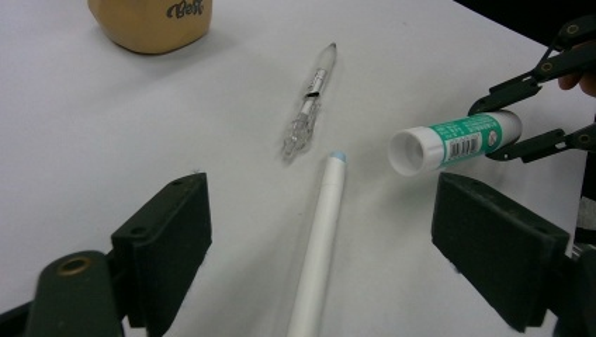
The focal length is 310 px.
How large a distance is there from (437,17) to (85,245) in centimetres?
44.3

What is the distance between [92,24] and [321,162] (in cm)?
20.5

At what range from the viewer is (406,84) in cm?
27.9

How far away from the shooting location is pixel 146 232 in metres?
0.07

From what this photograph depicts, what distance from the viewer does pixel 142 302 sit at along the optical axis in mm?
65

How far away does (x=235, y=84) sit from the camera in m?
0.23

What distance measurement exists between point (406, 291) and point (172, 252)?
12.9 centimetres

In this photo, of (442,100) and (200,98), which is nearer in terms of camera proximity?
(200,98)

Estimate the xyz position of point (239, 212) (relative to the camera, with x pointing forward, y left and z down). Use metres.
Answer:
(0.163, 0.031, 0.023)

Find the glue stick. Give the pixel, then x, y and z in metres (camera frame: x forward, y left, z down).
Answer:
(454, 141), at (0.160, -0.082, -0.015)

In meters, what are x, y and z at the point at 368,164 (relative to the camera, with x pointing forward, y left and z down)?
(0.206, -0.048, -0.003)

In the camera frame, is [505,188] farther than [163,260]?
Yes

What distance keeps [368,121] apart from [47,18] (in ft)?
0.82

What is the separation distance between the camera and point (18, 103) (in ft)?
0.57

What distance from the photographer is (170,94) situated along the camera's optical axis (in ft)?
0.67

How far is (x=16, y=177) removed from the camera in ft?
0.48

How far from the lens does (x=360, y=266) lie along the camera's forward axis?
16.0 cm

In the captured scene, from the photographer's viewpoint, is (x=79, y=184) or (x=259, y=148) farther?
(x=259, y=148)
